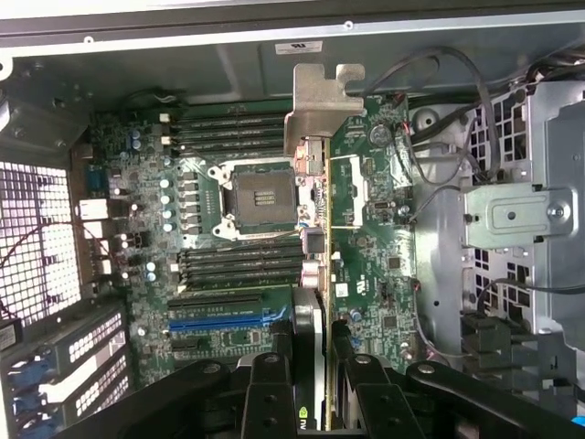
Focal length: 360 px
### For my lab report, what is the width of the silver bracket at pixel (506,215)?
5 centimeters

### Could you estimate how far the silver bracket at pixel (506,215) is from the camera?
27 centimeters

